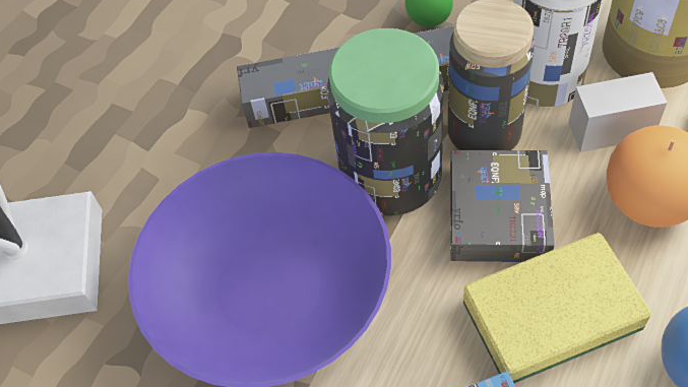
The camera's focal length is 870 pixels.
What is the depth value of the can at (560, 18)?
A. 129.7 cm B. 63.2 cm C. 44.1 cm D. 90.5 cm
B

What is the distance between the camera and the bowl at (259, 270)?
A. 96.7 cm B. 66.1 cm
B

Guess how far point (497, 385) is from the lens.
A. 82.2 cm B. 57.1 cm
B

Estimate how far point (178, 312) lies from the can at (560, 18) in the physical scene.
A. 17.7 cm B. 35.0 cm
B

Is it the case that point (448, 124) is closer to the camera than point (423, 80)?
A. No B. Yes
A

From where this photo was taken, how far away is point (94, 187)?
A. 72.0 cm B. 148.6 cm
A

need distance the bowl at (259, 270) to point (448, 124)
A. 80.9 cm B. 49.9 cm C. 19.0 cm D. 30.8 cm
C

Along the viewing direction, how far away is point (178, 312)?
A. 180.6 cm B. 63.6 cm C. 304.3 cm D. 107.1 cm
B

